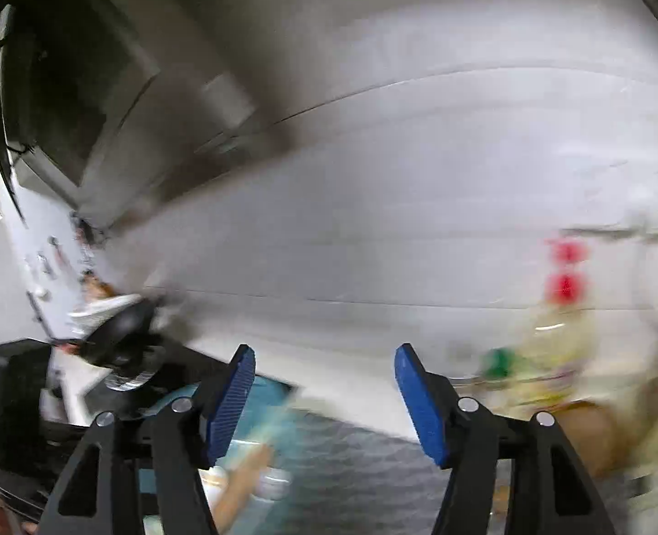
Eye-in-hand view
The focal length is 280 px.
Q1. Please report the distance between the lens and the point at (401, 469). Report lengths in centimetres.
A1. 29.1 cm

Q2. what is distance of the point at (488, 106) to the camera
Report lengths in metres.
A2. 0.230 m

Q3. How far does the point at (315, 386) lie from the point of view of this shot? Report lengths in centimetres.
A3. 49.2 cm

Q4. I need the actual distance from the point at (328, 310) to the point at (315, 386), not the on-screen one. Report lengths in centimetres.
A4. 14.8 cm

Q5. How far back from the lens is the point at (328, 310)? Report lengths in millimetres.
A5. 490 mm

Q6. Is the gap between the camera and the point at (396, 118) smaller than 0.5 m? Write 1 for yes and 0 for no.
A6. 1

